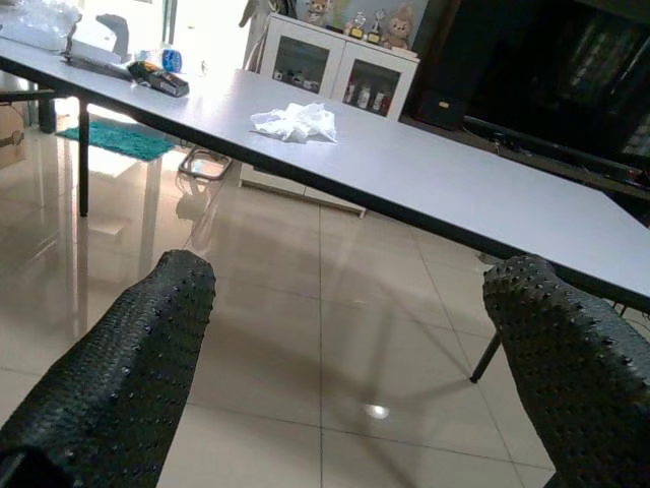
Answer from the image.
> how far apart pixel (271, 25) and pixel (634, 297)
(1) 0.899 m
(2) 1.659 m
(2) 1.659 m
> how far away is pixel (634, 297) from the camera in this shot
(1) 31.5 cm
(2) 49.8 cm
(2) 49.8 cm
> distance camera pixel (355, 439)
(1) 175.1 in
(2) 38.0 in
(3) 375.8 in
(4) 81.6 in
(2) 38.0 in
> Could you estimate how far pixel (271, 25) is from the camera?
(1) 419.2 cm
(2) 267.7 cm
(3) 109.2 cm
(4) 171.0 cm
(4) 171.0 cm
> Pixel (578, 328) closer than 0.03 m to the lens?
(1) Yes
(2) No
(2) No
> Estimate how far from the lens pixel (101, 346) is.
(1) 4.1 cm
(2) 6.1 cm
(2) 6.1 cm
